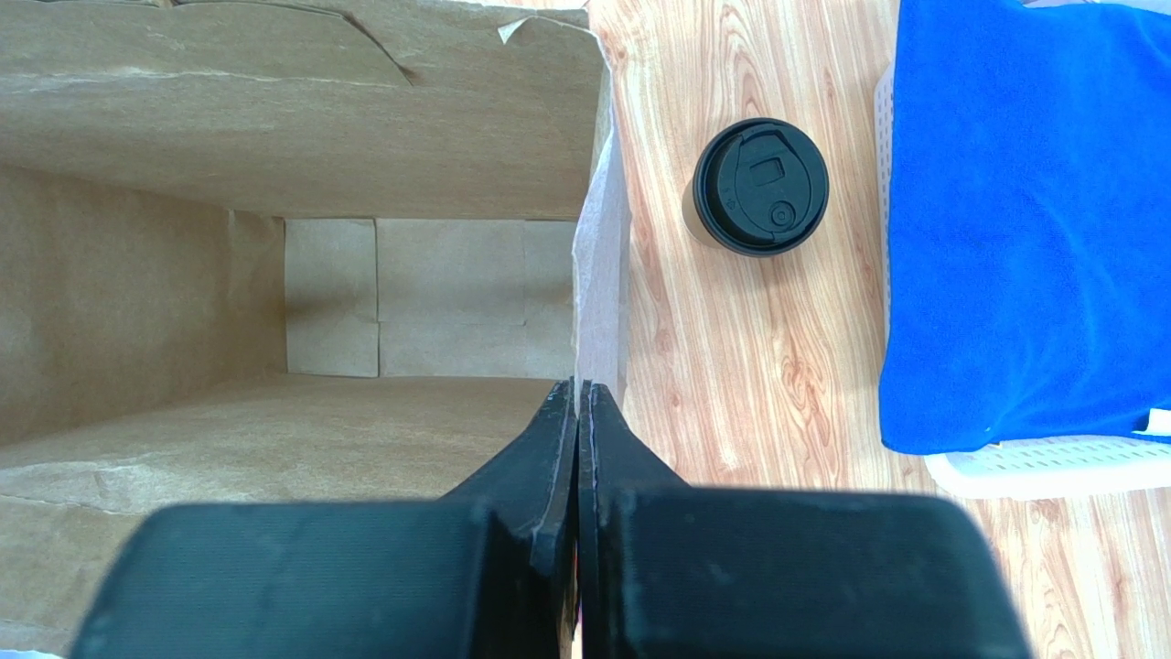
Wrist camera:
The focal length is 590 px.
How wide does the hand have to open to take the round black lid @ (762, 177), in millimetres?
84 mm
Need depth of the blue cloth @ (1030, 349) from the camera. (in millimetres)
Roughly 372 mm from the viewpoint.
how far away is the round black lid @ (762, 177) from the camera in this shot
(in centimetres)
That's 37.2 cm.
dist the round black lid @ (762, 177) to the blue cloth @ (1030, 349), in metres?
~0.203 m
